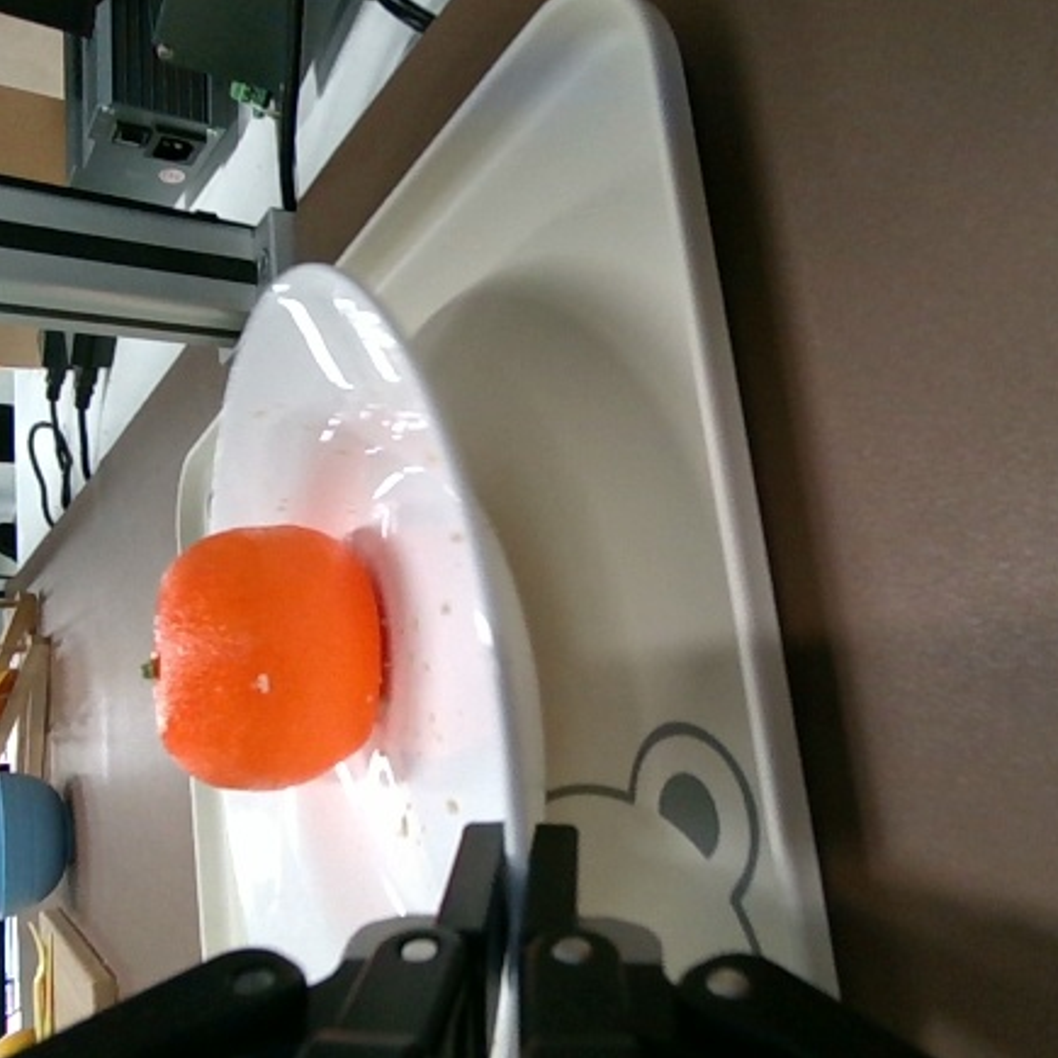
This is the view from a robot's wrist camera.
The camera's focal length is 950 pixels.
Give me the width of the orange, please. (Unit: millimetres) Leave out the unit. 57
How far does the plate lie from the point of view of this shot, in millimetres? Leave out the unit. 221
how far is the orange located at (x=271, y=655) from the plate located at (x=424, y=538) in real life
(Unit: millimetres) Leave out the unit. 48
